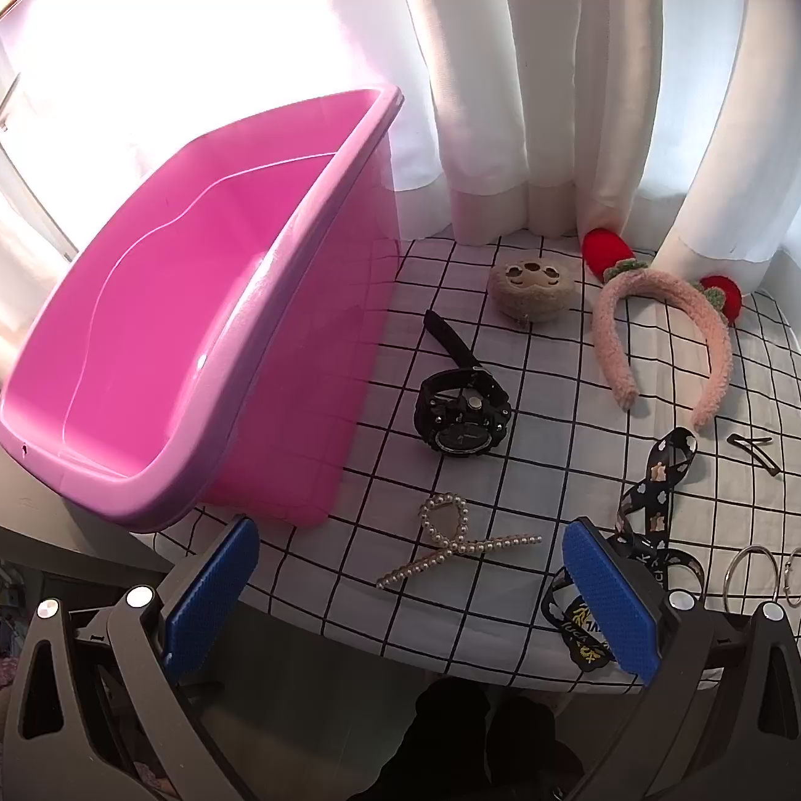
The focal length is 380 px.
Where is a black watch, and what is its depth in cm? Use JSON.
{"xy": [463, 414], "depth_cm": 24.2}
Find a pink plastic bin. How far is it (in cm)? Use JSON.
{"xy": [178, 345], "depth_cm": 33.3}
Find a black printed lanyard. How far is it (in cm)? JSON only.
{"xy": [655, 493], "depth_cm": 23.5}
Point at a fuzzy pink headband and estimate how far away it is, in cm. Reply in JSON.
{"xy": [658, 333], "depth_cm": 30.1}
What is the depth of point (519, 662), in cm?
21.2
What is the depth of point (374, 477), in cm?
28.7
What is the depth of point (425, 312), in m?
0.350
